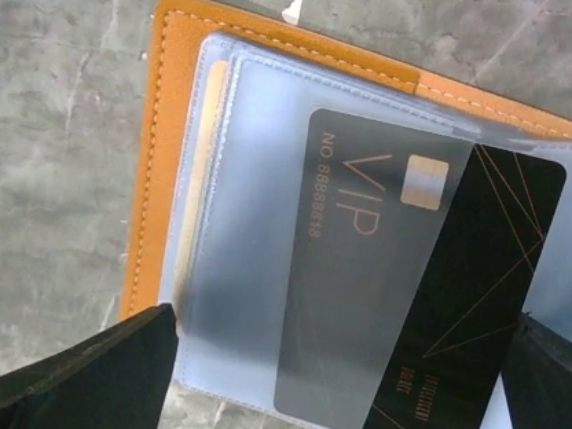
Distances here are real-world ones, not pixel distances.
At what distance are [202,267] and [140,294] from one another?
0.028 m

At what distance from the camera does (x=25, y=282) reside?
18.7 cm

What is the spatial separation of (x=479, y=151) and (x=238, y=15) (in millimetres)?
60

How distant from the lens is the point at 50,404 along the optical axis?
9.3 cm

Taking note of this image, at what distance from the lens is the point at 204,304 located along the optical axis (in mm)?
160

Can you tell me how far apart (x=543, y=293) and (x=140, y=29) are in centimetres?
11.0

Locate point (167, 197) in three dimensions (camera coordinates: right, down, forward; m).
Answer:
(-0.030, -0.004, 0.157)

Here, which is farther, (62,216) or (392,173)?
(62,216)

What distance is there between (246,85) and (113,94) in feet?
0.119

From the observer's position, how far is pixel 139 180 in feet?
0.522

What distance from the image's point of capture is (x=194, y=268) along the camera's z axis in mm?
157

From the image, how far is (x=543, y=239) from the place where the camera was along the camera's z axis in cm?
12.5

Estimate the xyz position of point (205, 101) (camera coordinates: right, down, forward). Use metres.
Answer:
(-0.018, -0.026, 0.142)

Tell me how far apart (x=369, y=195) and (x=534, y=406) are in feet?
0.186

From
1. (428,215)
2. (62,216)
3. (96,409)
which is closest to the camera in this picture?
(96,409)

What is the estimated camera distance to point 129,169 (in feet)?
0.526

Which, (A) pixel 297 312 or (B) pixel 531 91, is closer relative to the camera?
(B) pixel 531 91

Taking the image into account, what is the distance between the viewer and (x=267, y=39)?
135 mm

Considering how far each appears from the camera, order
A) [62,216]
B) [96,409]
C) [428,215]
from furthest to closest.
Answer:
[62,216] → [428,215] → [96,409]

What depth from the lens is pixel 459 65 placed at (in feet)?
0.414

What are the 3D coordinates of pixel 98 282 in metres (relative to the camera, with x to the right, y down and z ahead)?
(-0.054, 0.020, 0.180)
